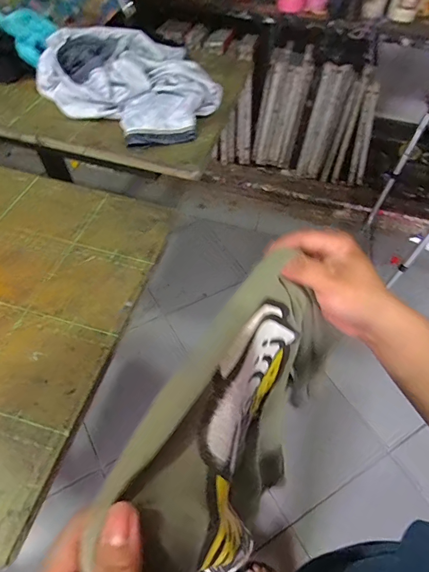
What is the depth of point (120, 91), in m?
0.62
